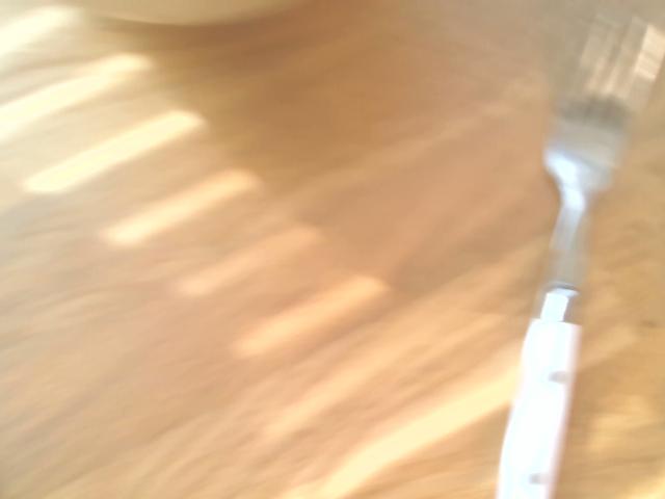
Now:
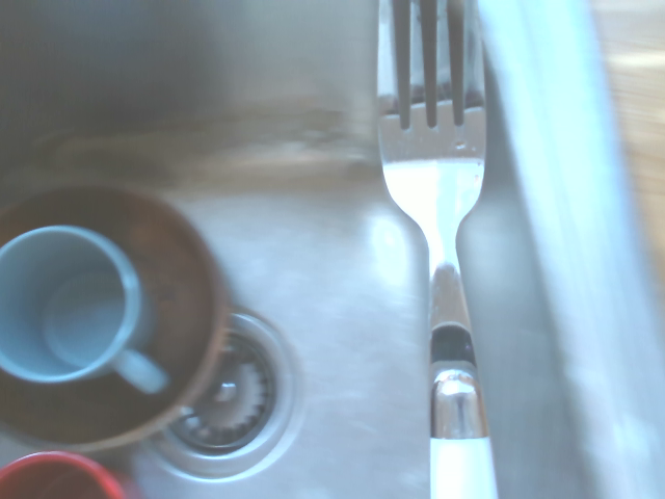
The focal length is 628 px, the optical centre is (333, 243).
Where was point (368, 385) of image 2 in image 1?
out of view
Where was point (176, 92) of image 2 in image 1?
out of view
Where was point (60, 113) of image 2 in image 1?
out of view
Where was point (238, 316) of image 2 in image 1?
out of view
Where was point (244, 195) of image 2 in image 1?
out of view
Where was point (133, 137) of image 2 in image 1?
out of view
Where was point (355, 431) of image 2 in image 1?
out of view
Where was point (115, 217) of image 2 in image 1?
out of view
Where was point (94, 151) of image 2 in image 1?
out of view
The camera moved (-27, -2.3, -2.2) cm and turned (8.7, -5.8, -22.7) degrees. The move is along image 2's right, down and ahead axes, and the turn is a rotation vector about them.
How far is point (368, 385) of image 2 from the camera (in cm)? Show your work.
Same point in image 1: out of view, so can't triangulate
Depth ≈ 43.0 cm
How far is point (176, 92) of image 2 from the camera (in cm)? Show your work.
Same point in image 1: out of view, so can't triangulate
Depth ≈ 44.4 cm
